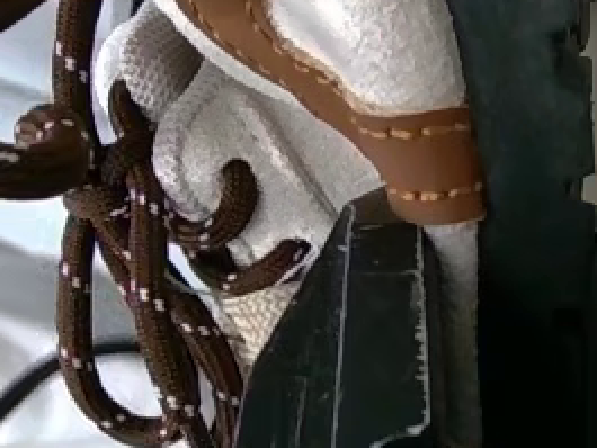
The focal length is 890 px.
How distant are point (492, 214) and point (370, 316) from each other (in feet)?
0.049

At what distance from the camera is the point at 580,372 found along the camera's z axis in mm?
80

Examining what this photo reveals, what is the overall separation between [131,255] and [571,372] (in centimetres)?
6.5

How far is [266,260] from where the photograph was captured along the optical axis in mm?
121

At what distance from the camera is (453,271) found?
79 millimetres

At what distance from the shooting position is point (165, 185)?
4.81 inches

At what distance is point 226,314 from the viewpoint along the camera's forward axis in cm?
12.6

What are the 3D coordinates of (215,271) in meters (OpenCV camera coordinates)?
(-0.011, 0.006, 0.123)

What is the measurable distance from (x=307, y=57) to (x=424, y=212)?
0.056ft

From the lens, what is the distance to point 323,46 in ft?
0.247

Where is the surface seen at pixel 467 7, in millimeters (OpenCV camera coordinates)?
(14, -18, 71)

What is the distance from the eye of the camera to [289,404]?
2.58 inches

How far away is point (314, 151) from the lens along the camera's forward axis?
0.376 feet

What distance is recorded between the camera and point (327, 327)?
7.1cm

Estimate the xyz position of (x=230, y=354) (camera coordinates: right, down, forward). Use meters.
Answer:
(-0.009, 0.018, 0.127)
